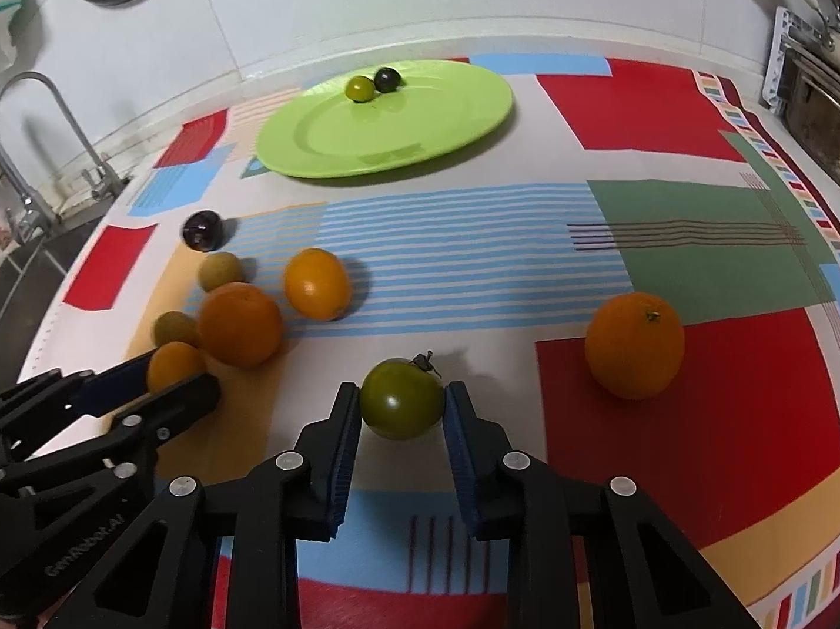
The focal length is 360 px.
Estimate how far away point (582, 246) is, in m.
0.17
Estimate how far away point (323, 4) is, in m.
0.29
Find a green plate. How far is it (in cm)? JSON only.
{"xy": [447, 104], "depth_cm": 27.6}
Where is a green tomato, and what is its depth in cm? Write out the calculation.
Pixel: (401, 399)
Endpoints: (360, 399), (443, 399)
Span in the image = 443 - 360 = 83 px
Physical span ≈ 2.7 cm
Depth = focal length · physical span / span in the image = 360 · 2.7 / 83 = 11.7 cm
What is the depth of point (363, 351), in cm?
15.8
